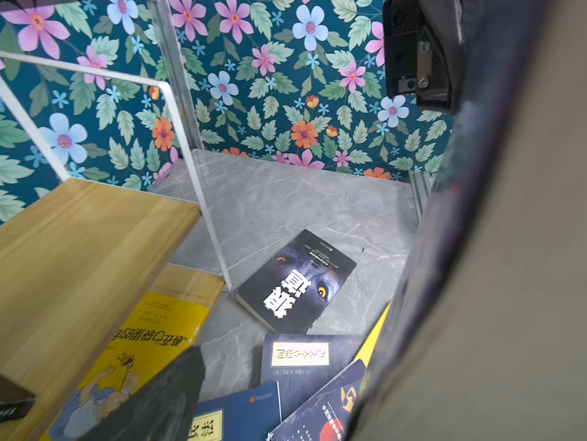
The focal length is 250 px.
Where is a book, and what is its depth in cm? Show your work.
Location: (291, 289)
Opposite edges: (263, 323), (325, 242)
Size in the image = √((325 − 263)² + (323 − 242)²) = 102 px
True size ≈ 20.9 cm
Distance from the camera = focal length × true size ÷ size in the image = 250 × 20.9 ÷ 102 = 51.2 cm
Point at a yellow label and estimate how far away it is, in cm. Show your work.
Location: (291, 353)
Opposite edges: (272, 354), (328, 354)
Size in the image = 328 − 272 = 56 px
True size ≈ 9.0 cm
Distance from the camera = focal length × true size ÷ size in the image = 250 × 9.0 ÷ 56 = 40.2 cm
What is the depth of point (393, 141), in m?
0.81
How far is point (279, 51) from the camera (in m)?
0.69
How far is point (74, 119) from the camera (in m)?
0.49
